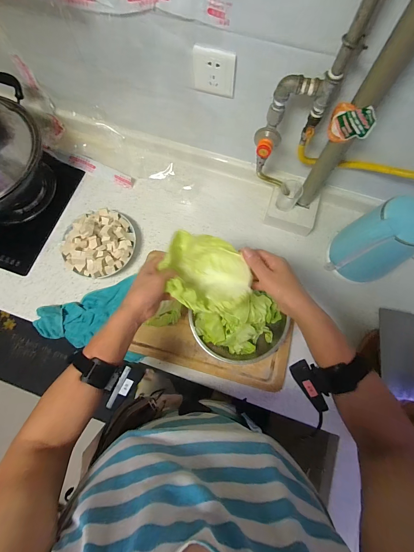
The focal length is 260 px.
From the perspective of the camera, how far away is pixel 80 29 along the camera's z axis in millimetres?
554

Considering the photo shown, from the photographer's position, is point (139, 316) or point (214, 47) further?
point (214, 47)

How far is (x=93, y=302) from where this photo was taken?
679 millimetres

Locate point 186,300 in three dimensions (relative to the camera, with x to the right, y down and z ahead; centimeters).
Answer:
(-3.4, 4.1, 43.6)

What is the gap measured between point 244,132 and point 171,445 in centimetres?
70.6

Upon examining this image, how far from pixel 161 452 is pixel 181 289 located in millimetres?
223

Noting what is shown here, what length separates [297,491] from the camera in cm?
28.5

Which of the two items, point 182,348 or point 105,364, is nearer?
point 105,364

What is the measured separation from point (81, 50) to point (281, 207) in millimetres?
590

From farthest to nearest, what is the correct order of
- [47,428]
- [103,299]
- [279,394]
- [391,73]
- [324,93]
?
[103,299] → [279,394] → [324,93] → [391,73] → [47,428]

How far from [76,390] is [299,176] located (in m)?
0.726

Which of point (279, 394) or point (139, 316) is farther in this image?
point (279, 394)

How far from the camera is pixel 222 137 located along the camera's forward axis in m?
0.707

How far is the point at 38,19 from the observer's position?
56.8cm

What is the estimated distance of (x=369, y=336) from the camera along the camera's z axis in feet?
1.977

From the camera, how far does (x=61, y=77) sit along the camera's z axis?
68.9cm

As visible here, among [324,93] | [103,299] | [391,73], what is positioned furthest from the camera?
[103,299]

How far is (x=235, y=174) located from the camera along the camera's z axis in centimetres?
76.0

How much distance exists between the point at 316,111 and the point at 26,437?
0.690 metres

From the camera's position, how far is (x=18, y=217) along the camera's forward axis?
0.744m

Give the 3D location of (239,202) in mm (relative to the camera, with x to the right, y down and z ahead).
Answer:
(94, -213, 767)

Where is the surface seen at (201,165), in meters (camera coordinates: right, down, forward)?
(-0.016, -0.318, 0.758)

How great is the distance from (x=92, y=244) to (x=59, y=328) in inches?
8.60
